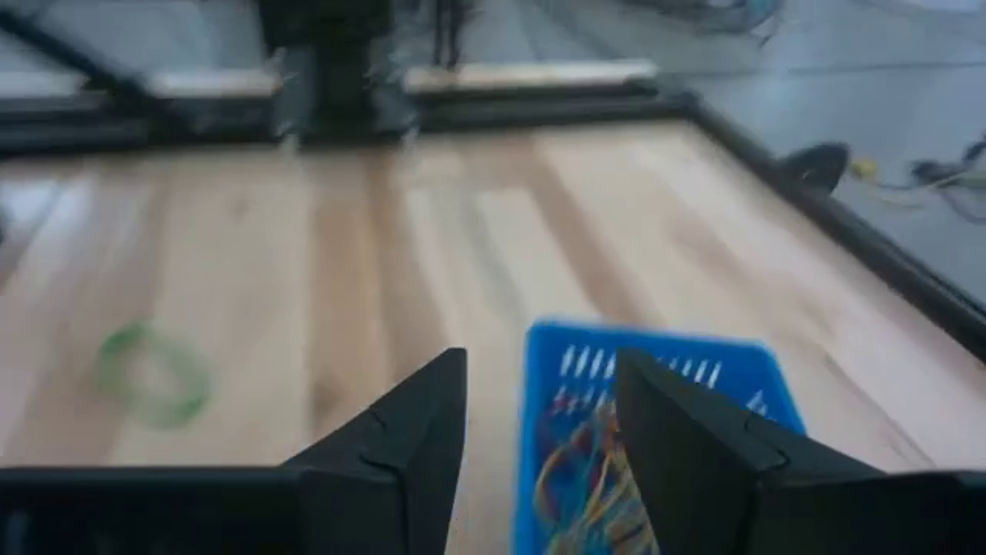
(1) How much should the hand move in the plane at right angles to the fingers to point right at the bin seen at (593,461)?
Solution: Right by 35mm, down by 103mm
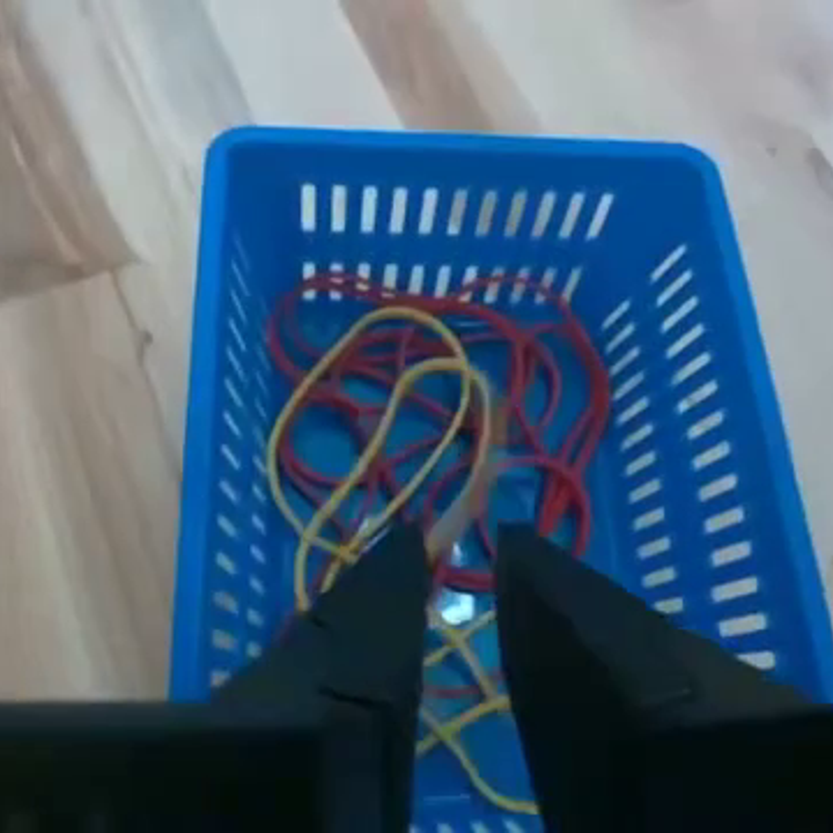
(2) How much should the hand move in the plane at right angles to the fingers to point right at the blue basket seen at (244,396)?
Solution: Left by 41mm, up by 4mm
